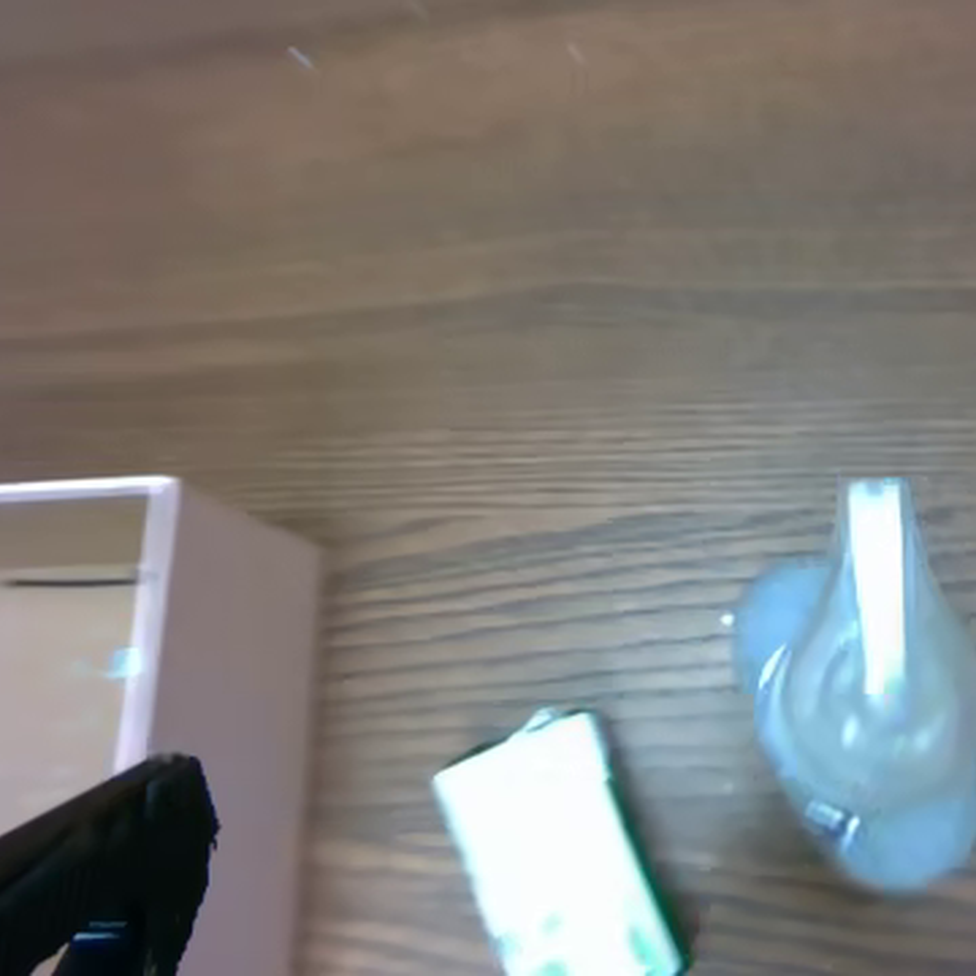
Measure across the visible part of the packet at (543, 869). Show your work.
Real span: about 5.7 cm
Edges: (474, 898), (640, 830)
Span in pixels = sqrt((640 - 474)^2 + (898 - 830)^2) = 179 px
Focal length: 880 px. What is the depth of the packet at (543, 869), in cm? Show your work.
Depth = focal length * real span / span in pixels = 880 * 5.7 / 179 = 28.0 cm
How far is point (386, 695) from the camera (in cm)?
33.2
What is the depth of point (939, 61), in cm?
37.0
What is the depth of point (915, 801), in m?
0.188
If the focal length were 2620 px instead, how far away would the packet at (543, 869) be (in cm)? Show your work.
Depth = focal length * real span / span in pixels = 2620 * 5.7 / 179 = 83.4 cm
